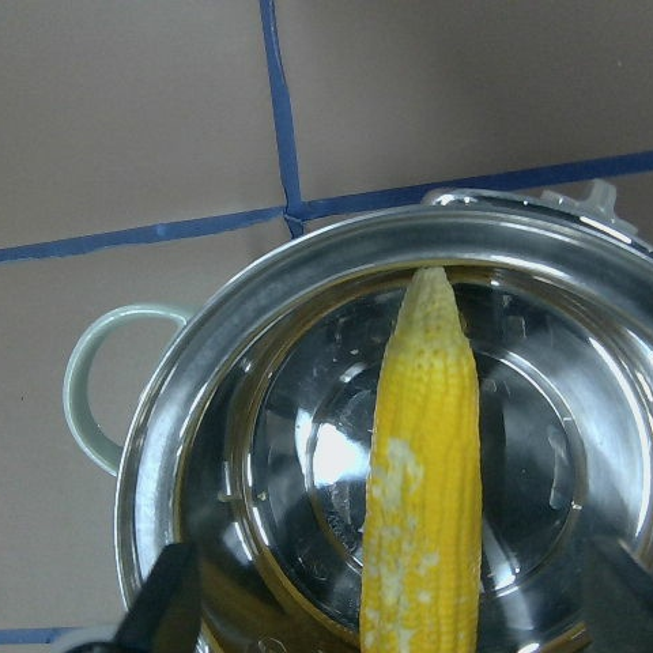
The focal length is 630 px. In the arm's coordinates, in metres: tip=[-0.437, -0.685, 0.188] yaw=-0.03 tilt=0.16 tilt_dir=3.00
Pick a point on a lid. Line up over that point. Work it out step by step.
Lid: pixel (625, 393)
Going straight down, the gripper lands at: (403, 461)
Offset right in the picture ~ 0.091 m
Offset up in the picture ~ 0.020 m
Picture right, in the arm's axes = (cos(yaw), sin(yaw)) = (cos(-0.03), sin(-0.03)) = (1.000, -0.030)
Picture up, in the arm's axes = (-sin(yaw), cos(yaw)) = (0.030, 1.000)
Move = offset right * picture right + offset up * picture up = 0.091 * (1.000, -0.030) + 0.020 * (0.030, 1.000) = (0.092, 0.017) m
Goal = tip + move = (-0.437, -0.685) + (0.092, 0.017) = (-0.345, -0.668) m
Distance to move = sqrt(0.092**2 + 0.017**2) = 0.094 m
Already lined up (within 0.02 m)? 0.094 >= 0.02, so no
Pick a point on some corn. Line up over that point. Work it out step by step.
Corn: pixel (422, 527)
Going straight down, the gripper lands at: (403, 461)
Offset right in the picture ~ 0.007 m
Offset up in the picture ~ -0.026 m
Picture right, in the arm's axes = (cos(yaw), sin(yaw)) = (cos(-0.03), sin(-0.03)) = (1.000, -0.030)
Picture up, in the arm's axes = (-sin(yaw), cos(yaw)) = (0.030, 1.000)
Move = offset right * picture right + offset up * picture up = 0.007 * (1.000, -0.030) + (-0.026) * (0.030, 1.000) = (0.006, -0.026) m
Goal = tip + move = (-0.437, -0.685) + (0.006, -0.026) = (-0.431, -0.711) m
Distance to move = sqrt(0.006**2 + (-0.026)**2) = 0.027 m
Already lined up (within 0.02 m)? 0.027 >= 0.02, so no
